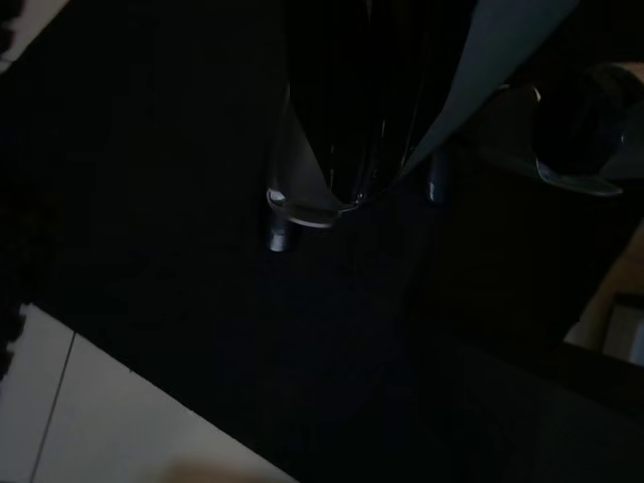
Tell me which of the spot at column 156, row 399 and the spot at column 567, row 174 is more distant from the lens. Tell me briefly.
The spot at column 156, row 399, I'd say.
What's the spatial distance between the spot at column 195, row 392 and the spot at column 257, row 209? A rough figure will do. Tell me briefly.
roughly 305 millimeters
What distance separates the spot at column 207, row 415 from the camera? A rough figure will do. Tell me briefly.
I'd say 629 millimeters.
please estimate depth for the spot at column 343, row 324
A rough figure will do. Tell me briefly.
Looks like 658 millimeters.
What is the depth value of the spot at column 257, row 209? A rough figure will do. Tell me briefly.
About 634 millimeters.
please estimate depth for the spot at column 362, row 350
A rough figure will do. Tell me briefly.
About 661 millimeters.
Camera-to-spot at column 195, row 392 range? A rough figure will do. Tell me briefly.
Its depth is about 625 millimeters.
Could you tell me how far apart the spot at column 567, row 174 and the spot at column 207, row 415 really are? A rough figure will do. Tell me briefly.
Looks like 590 millimeters.
